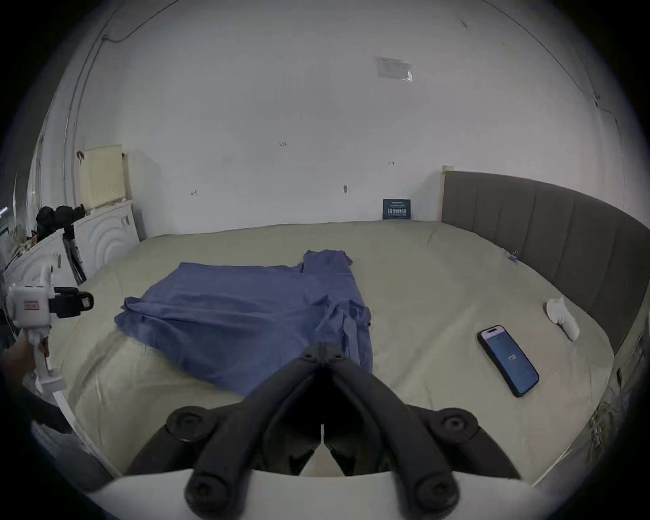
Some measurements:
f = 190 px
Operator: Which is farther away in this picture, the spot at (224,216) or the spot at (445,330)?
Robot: spot at (224,216)
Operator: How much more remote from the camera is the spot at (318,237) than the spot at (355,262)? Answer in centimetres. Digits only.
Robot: 25.1
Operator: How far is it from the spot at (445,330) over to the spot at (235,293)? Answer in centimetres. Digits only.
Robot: 45.1
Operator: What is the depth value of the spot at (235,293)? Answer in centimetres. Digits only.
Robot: 42.1
